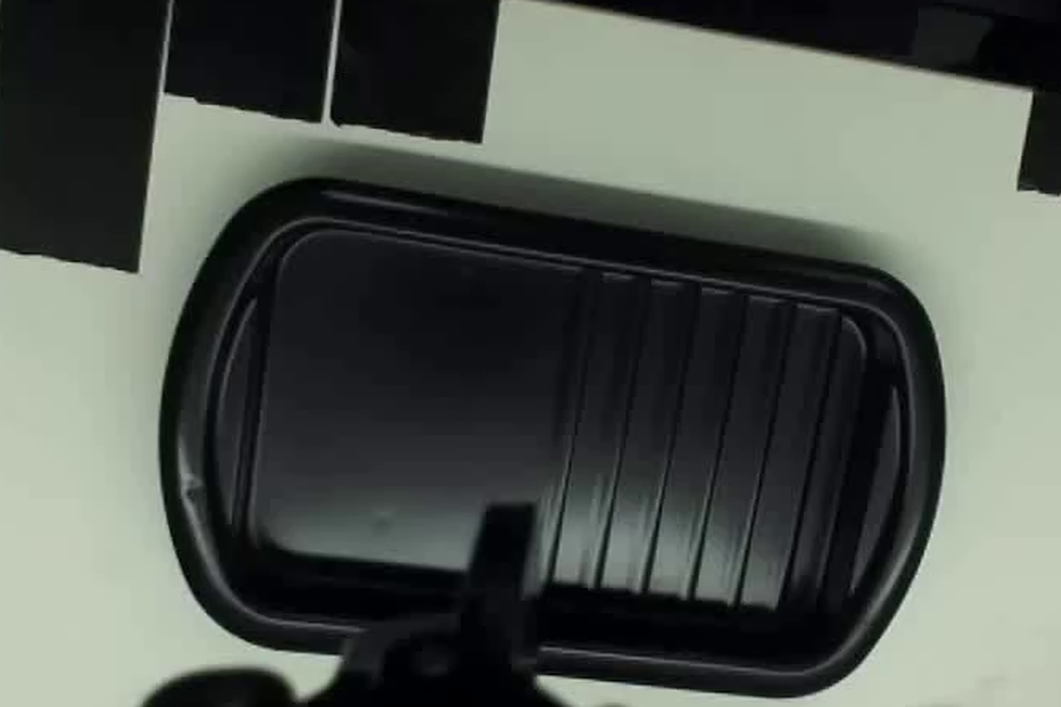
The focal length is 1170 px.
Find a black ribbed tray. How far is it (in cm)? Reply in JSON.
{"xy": [447, 359], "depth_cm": 39.4}
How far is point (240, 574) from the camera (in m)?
0.387
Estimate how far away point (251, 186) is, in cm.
37.9
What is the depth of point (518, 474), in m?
0.405
